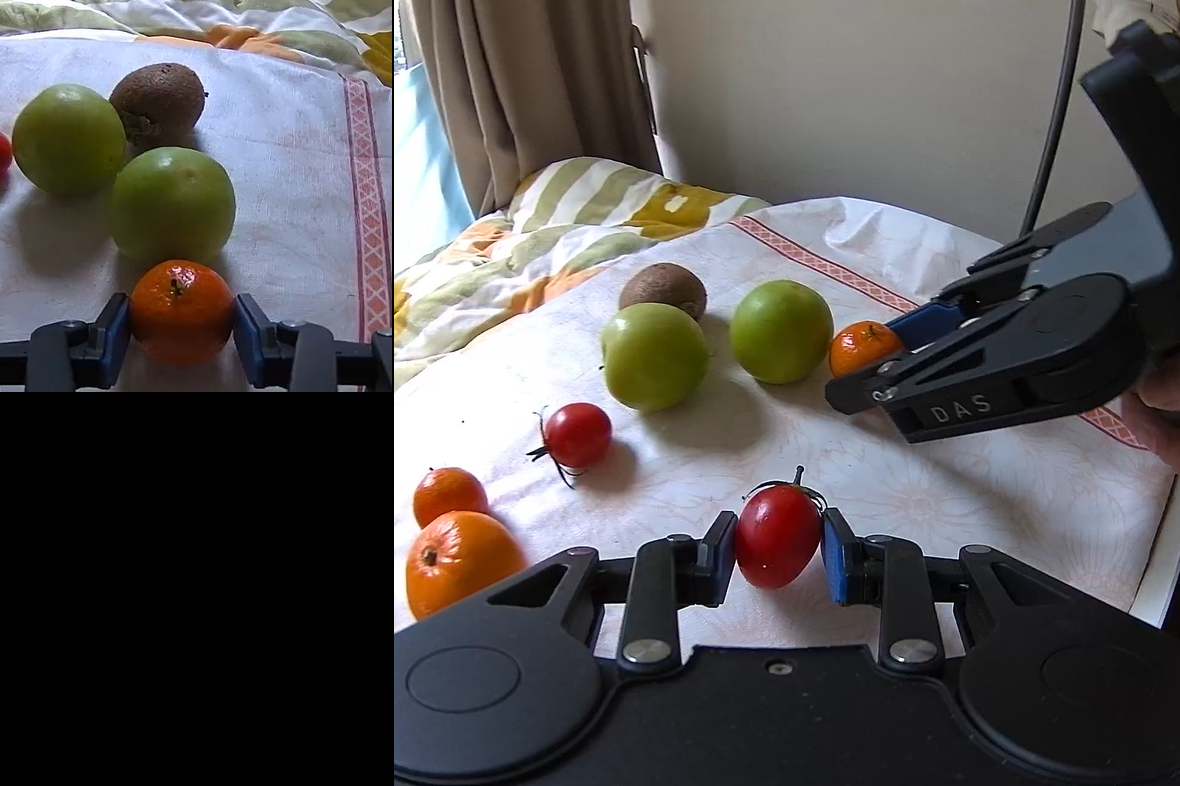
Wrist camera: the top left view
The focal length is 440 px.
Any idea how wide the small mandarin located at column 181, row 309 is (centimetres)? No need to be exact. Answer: 3 centimetres
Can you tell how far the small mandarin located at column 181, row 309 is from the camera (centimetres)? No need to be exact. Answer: 12 centimetres
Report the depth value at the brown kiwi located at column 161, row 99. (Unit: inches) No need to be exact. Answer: 9 inches
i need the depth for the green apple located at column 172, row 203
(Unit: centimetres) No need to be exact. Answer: 16 centimetres
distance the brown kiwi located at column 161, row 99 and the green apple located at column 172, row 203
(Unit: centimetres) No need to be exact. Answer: 8 centimetres
